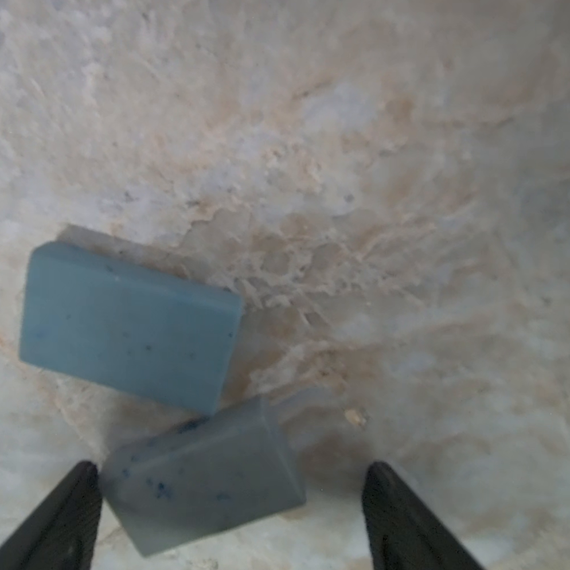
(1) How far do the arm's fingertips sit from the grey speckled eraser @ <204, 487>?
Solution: 0.009 m
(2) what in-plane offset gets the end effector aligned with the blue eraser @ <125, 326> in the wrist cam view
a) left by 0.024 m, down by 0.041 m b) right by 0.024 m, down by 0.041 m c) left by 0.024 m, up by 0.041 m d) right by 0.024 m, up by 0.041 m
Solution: c) left by 0.024 m, up by 0.041 m
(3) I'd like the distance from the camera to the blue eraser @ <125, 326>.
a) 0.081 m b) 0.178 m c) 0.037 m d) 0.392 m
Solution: a) 0.081 m
